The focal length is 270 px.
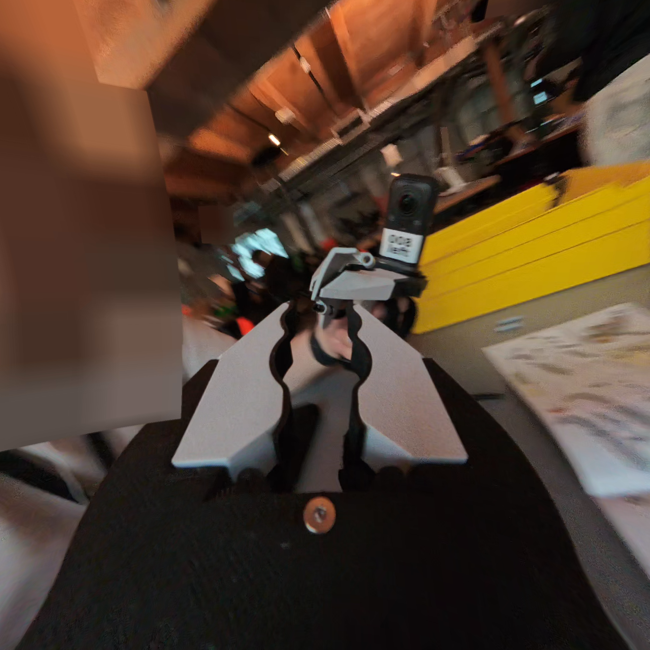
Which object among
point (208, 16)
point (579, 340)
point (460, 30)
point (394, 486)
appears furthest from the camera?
point (460, 30)

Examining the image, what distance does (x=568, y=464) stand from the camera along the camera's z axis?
0.552 feet

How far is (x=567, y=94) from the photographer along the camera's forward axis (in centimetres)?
239.7

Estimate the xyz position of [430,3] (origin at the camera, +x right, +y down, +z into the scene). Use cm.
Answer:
(148.4, -452.9, 383.8)

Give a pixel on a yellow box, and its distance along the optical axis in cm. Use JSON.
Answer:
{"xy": [527, 253], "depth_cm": 32.2}

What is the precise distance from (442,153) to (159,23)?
2.59m

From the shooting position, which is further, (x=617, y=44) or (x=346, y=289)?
(x=617, y=44)

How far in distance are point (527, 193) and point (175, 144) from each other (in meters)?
3.78

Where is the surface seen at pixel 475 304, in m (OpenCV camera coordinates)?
(0.204, -0.028, 0.370)

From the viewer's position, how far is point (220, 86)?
9.071ft

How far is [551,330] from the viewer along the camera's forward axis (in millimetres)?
279

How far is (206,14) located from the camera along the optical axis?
86.84 inches

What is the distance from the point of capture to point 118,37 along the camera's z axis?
236.7 cm

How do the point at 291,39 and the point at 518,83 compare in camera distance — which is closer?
the point at 291,39

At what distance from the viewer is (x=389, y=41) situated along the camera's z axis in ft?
15.79

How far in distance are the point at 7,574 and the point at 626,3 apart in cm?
162.6

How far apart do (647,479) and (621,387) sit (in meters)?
0.06

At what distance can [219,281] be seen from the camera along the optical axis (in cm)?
405.2
